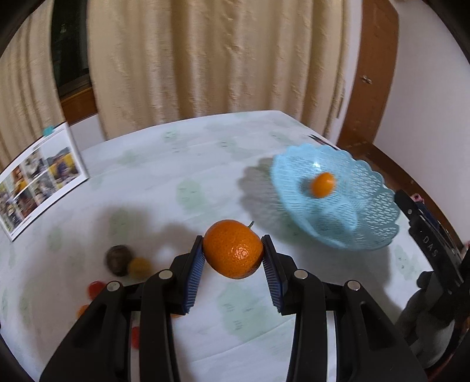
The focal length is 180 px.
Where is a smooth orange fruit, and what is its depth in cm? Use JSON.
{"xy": [232, 248], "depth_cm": 9.8}
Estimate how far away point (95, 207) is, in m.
0.25
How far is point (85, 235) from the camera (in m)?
0.21
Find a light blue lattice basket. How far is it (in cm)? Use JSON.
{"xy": [356, 218], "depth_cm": 24.5}
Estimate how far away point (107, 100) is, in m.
0.44
